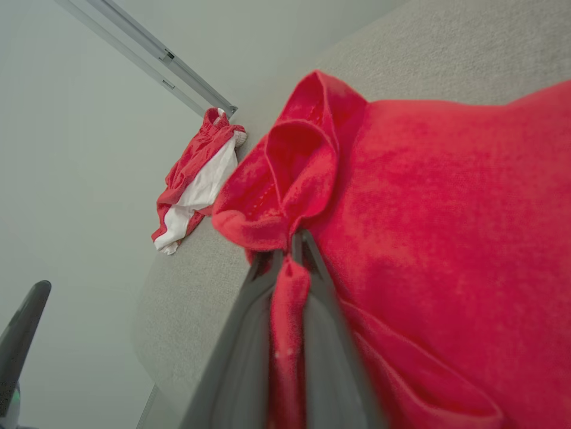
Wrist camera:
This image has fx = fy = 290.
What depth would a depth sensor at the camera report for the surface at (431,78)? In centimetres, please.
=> 22.3 cm
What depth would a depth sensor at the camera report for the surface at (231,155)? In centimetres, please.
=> 37.2 cm
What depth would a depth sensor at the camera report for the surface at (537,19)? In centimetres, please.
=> 18.3 cm
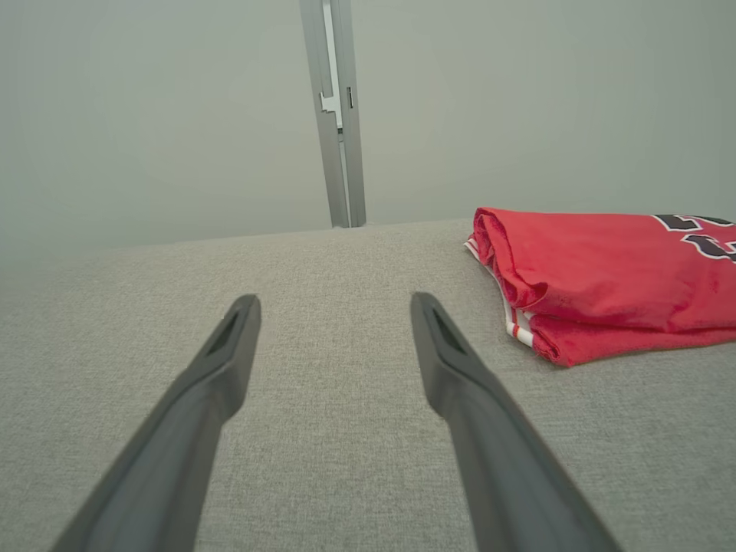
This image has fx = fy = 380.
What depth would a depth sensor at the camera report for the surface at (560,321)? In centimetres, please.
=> 27.3 cm
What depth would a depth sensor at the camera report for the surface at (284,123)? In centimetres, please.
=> 69.4 cm
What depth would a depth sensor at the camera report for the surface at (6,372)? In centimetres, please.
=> 28.0 cm
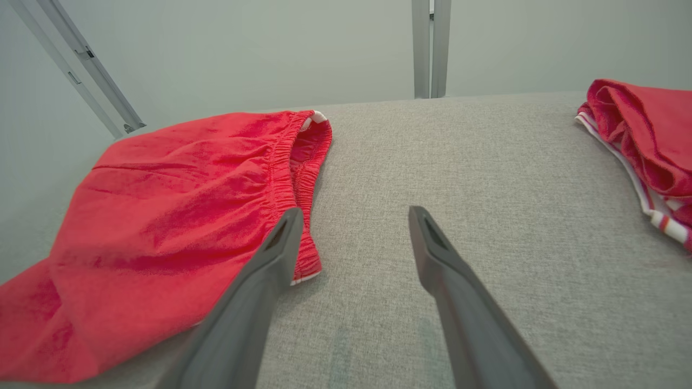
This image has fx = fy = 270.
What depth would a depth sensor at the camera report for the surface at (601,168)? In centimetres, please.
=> 20.9 cm
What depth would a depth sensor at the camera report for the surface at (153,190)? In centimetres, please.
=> 18.5 cm
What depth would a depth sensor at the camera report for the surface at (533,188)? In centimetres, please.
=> 20.5 cm
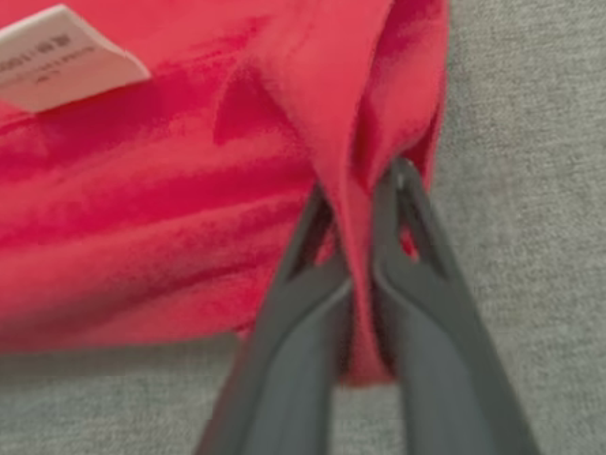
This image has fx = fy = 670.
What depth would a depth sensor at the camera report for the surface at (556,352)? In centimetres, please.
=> 13.5 cm
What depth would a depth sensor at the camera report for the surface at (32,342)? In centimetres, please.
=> 15.8 cm
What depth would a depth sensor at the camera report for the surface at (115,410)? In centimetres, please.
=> 15.5 cm
